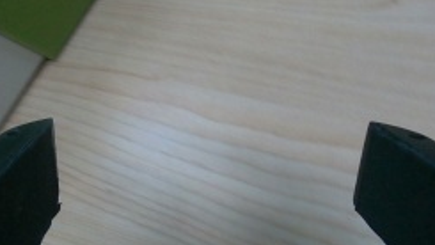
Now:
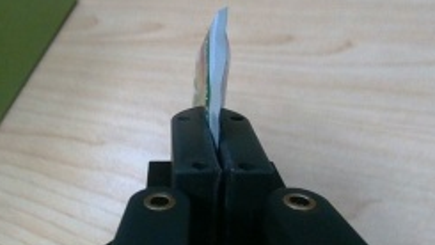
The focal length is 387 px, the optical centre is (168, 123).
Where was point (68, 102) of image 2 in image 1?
[122, 42]
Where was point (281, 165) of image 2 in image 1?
[327, 104]
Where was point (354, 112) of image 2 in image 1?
[397, 61]
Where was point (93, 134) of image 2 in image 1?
[147, 70]
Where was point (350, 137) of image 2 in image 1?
[393, 82]
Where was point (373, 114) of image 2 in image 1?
[416, 63]
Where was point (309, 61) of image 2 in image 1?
[355, 14]
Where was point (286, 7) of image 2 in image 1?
out of view
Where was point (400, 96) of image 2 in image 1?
out of view
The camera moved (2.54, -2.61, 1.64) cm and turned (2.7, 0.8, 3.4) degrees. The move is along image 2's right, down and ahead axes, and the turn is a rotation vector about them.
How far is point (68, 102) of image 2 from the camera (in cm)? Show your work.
Same point in image 1: (122, 42)
Lens distortion: small
Without the rotation = (122, 42) rotated by (-2.7, -0.8, -3.4) degrees = (113, 64)
Disparity in x = 113 - 68 = 45 px
Pixels from centre = 113 - 168 = -55 px
Depth = (focal length * move right - pixels from centre * move ahead) / disparity = (387 * 2.54 - (-55) * 1.64) / 45 = (982.98 - (-90.2)) / 45 = 1073.18 / 45 = 23.8 cm
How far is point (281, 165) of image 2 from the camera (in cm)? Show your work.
Same point in image 1: (327, 104)
Lens distortion: small
Without the rotation = (327, 104) rotated by (-2.7, -0.8, -3.4) degrees = (320, 113)
Disparity in y = 113 - 165 = -52 px
Pixels from centre = 113 - 123 = -10 px
Depth = (focal length * move down - pixels from centre * move ahead) / disparity = (387 * (-2.61) - (-10) * 1.64) / (-52) = (-1010.07 - (-16.4)) / (-52) = -993.67 / (-52) = 19.1 cm
